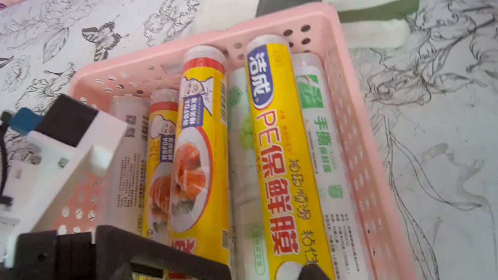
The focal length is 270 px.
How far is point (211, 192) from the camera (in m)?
0.18
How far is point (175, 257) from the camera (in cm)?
13.4
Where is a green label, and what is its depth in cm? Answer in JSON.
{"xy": [308, 85], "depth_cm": 23.3}
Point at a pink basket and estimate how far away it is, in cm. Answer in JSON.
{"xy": [147, 70], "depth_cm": 27.2}
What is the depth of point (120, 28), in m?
0.41
